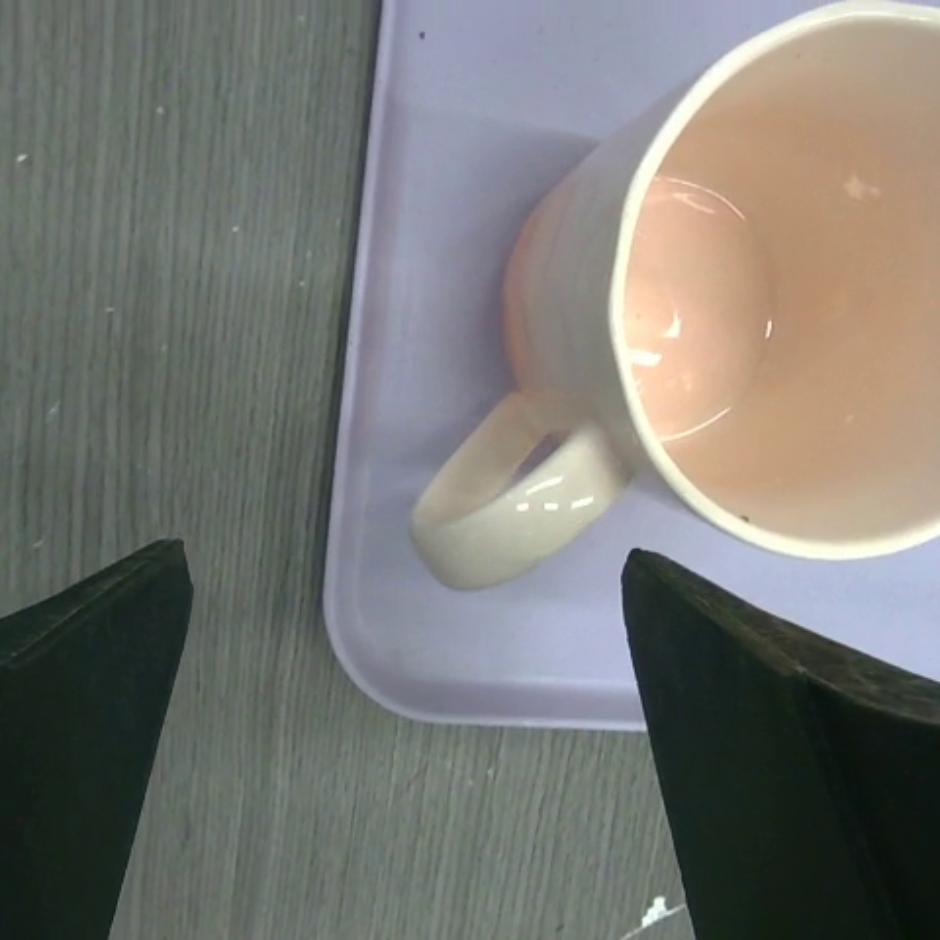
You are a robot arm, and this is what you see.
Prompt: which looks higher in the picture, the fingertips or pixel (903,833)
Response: the fingertips

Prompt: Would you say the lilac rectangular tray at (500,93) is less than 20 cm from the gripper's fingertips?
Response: yes

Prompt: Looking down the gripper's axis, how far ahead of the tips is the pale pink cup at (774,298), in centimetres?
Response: ~8.3 cm

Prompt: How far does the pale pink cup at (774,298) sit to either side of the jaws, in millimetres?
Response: right 97 mm

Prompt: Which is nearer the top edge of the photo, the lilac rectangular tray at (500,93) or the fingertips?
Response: the lilac rectangular tray at (500,93)

